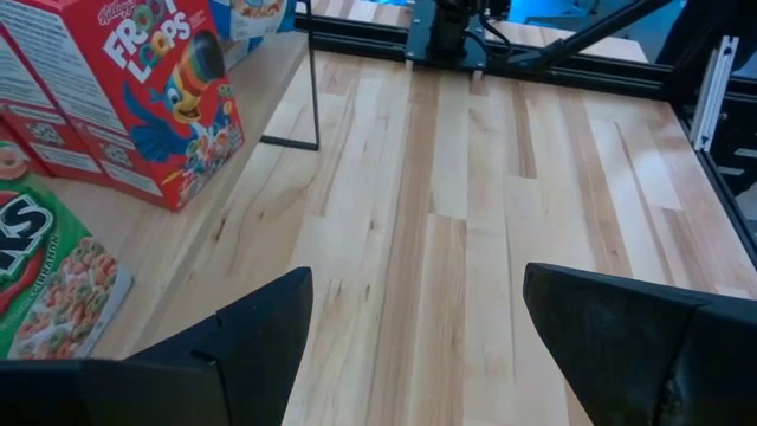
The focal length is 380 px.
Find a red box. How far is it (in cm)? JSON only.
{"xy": [124, 55], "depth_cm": 16.1}
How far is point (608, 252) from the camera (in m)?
0.419
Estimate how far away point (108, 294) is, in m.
0.181
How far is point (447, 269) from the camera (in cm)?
39.2
